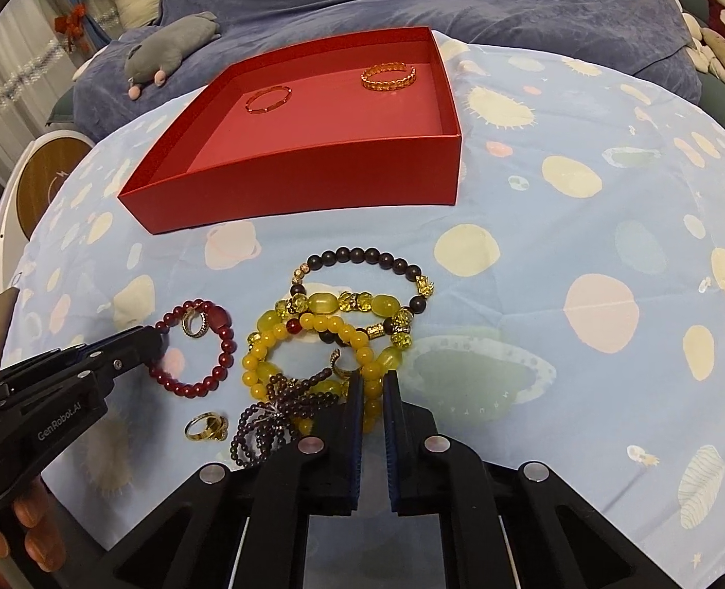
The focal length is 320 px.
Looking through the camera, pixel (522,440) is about 11.3 cm away.
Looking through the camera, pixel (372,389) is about 12.9 cm away.
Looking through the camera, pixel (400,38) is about 26.3 cm away.
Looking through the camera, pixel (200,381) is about 15.5 cm away.
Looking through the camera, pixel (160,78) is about 71.9 cm away.
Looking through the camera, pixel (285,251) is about 18.5 cm away.
